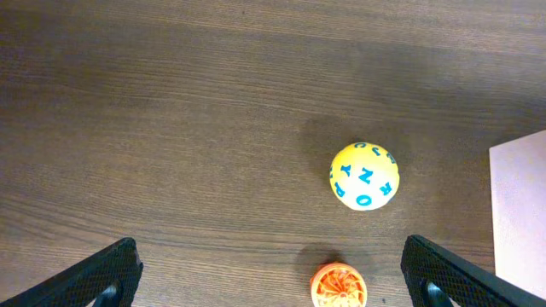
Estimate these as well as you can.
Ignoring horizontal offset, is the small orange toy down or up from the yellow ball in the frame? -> Down.
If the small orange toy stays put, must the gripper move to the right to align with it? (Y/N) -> Y.
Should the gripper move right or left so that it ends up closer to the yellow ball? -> Right.
